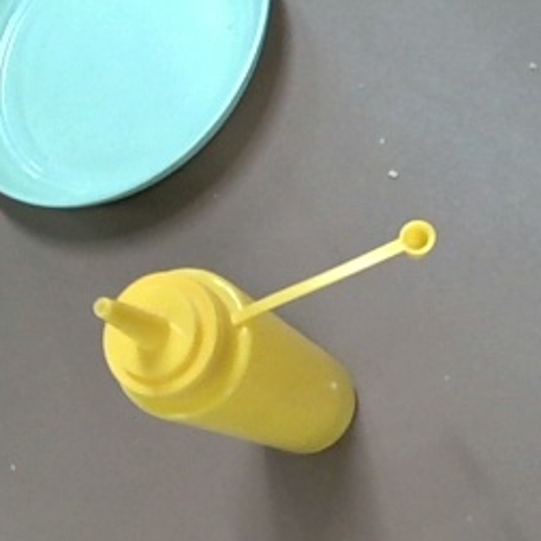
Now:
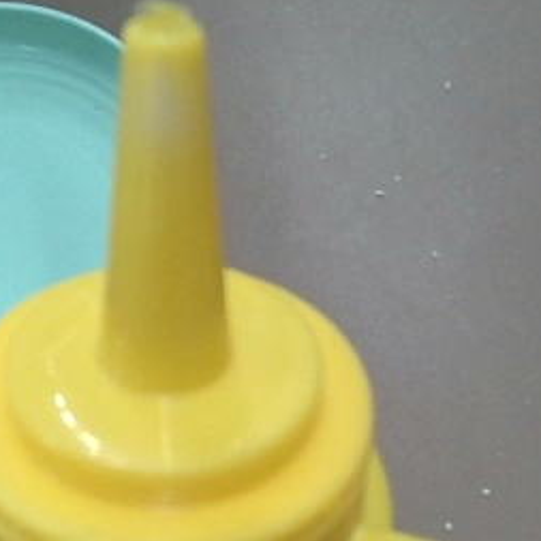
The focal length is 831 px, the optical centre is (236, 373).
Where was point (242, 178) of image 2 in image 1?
out of view
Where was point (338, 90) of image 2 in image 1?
out of view
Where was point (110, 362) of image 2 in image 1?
moved
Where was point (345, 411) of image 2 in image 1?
moved
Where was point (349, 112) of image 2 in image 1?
out of view
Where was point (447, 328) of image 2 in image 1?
out of view
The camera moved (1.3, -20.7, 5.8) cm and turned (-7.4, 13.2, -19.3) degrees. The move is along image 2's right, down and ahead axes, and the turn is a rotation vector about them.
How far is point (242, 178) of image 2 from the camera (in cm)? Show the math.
Same point in image 1: out of view, so can't triangulate
Depth ≈ 34.9 cm
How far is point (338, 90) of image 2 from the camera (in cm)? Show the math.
Same point in image 1: out of view, so can't triangulate
Depth ≈ 35.1 cm
